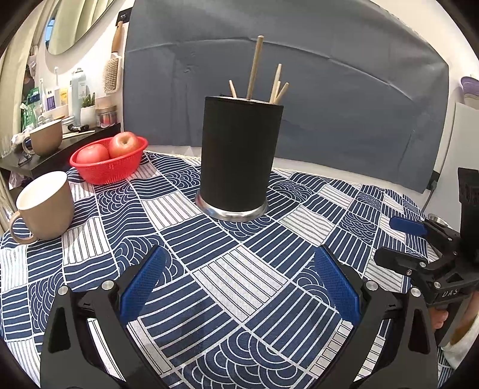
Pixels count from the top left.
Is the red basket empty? No, it isn't.
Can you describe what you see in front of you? A black cylindrical container with stick-like handles poking out stands on a dark blue and white patterned cloth, with a red basket of fruit and a beige mug to the left, a grey sheet behind, and black gripper fingers with blue pads in the foreground.
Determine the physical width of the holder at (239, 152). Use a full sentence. The holder at (239, 152) is roughly 9.7 centimetres across.
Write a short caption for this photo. Tabletop with utensil holder, fruit and mug
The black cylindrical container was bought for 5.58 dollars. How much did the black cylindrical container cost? The black cylindrical container cost 5.58 dollars.
